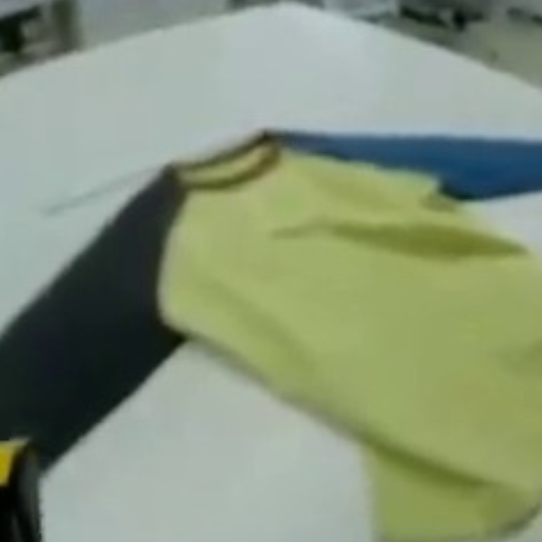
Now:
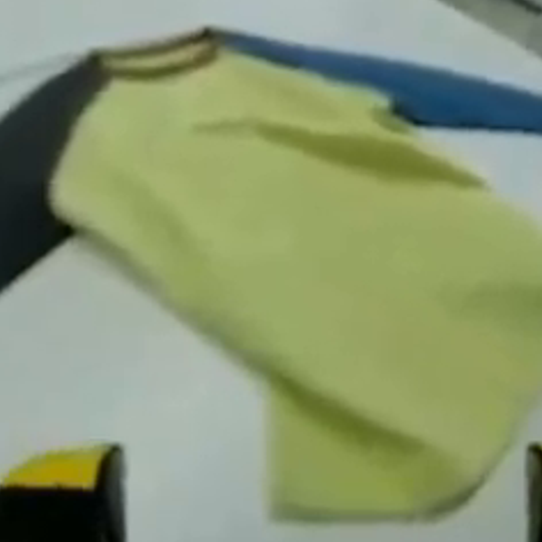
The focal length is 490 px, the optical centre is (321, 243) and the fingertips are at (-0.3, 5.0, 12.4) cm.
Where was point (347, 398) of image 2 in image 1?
[428, 452]
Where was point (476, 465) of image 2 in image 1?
[535, 494]
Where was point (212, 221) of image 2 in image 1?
[302, 319]
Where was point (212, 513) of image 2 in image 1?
out of view
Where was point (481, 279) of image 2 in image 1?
[532, 338]
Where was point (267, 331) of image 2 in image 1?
[359, 406]
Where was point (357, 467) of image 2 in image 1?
[440, 503]
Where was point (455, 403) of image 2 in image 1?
[516, 445]
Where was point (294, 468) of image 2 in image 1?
[390, 511]
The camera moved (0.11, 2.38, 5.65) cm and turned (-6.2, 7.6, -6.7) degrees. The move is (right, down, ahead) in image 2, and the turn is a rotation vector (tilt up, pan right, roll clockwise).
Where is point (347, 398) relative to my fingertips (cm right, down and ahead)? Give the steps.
In image 1: (428, 452)
Lens distortion: too large to triangulate
Depth ≈ 20.9 cm
Right of the camera ≈ 1.2 cm
Down from the camera ≈ 6.9 cm
From the fingertips = (right, down, depth) − fingertips = (1.2, 6.9, 20.9) − (-0.3, 5.0, 12.4) = (1.5, 1.9, 8.5) cm
Between the fingers? no
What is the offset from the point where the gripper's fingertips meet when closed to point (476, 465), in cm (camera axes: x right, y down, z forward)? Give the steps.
In image 1: (535, 494)
Lens distortion: too large to triangulate
Depth ≈ 20.1 cm
Right of the camera ≈ 7.1 cm
Down from the camera ≈ 10.2 cm
From the fingertips = (right, down, depth) − fingertips = (7.1, 10.2, 20.1) − (-0.3, 5.0, 12.4) = (7.4, 5.2, 7.7) cm
Between the fingers? no
